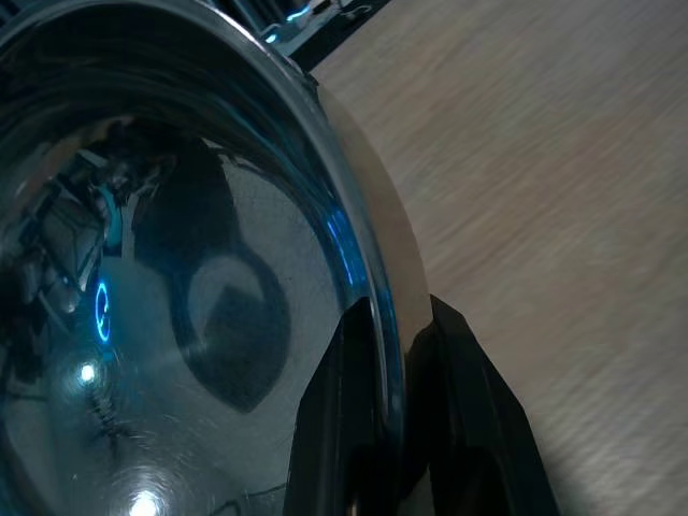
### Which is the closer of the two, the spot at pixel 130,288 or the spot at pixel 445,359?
Going with the spot at pixel 445,359.

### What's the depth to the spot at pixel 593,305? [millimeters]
174 mm or so.

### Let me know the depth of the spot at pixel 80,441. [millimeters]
That's 148 mm.

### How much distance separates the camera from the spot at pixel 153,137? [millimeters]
Estimated at 131 mm.

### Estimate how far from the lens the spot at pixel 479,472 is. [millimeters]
66 mm, roughly.

